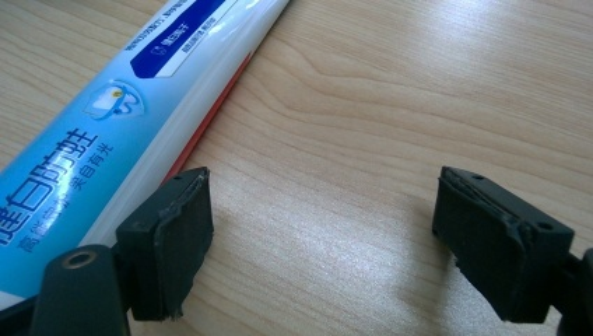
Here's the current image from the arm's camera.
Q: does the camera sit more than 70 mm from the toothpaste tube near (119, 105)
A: yes
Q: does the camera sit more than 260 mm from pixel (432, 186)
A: no
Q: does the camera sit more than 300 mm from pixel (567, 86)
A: no
